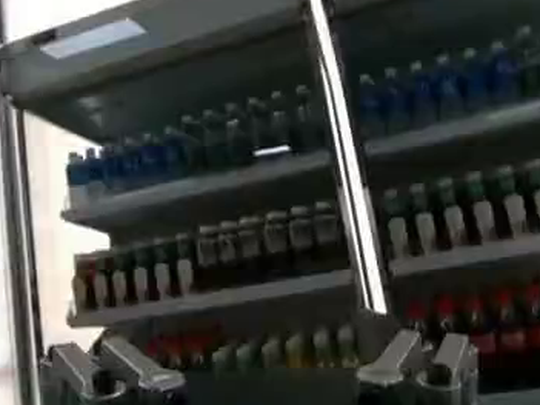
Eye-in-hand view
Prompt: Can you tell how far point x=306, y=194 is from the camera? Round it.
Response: 68 inches

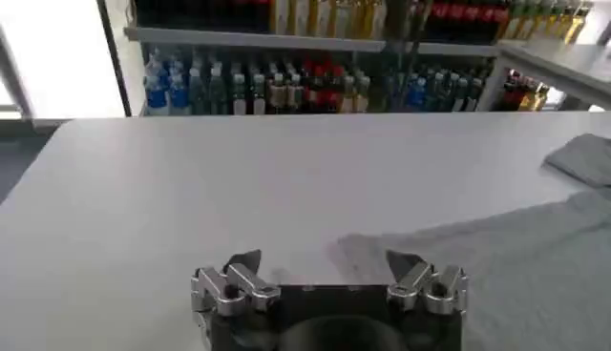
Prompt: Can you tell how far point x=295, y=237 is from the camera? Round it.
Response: 11 inches

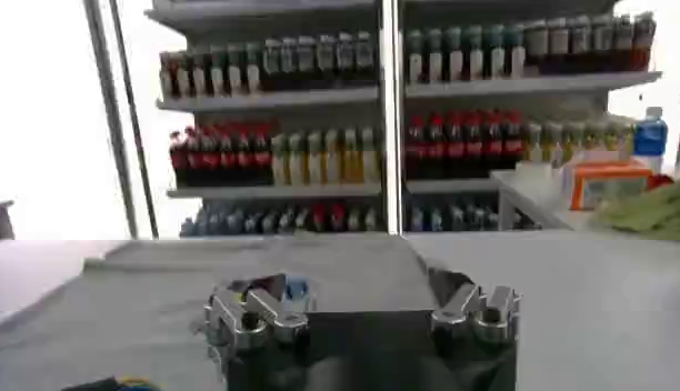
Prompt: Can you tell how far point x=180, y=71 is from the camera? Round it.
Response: 58 inches

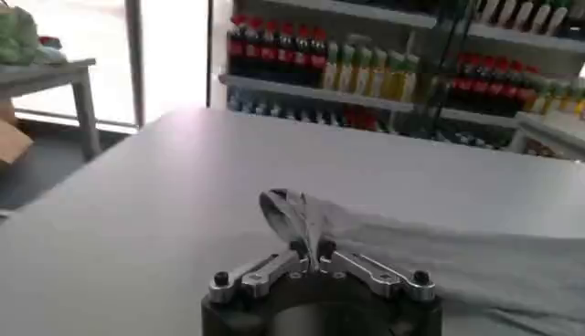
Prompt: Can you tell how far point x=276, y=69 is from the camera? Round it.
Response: 53 inches

